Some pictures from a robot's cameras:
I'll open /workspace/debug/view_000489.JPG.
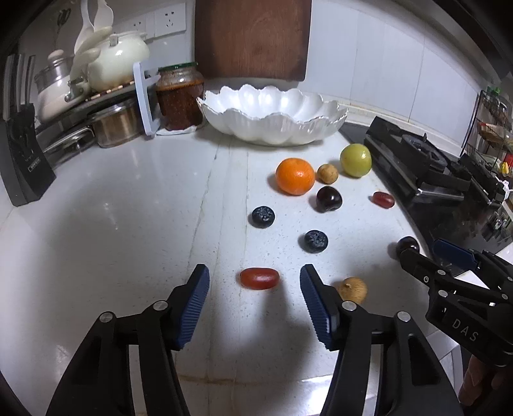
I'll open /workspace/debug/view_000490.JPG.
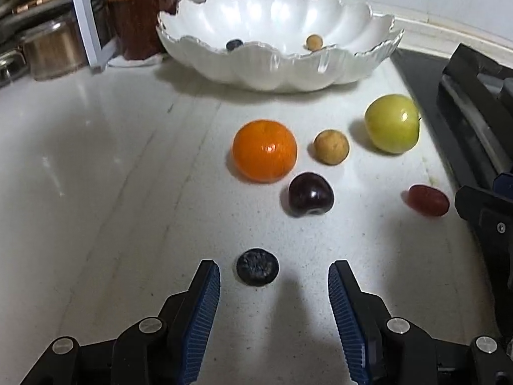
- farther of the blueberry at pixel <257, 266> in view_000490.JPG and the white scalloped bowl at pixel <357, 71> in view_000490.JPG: the white scalloped bowl
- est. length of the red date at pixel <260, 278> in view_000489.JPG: 3.0cm
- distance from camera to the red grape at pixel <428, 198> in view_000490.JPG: 19.6cm
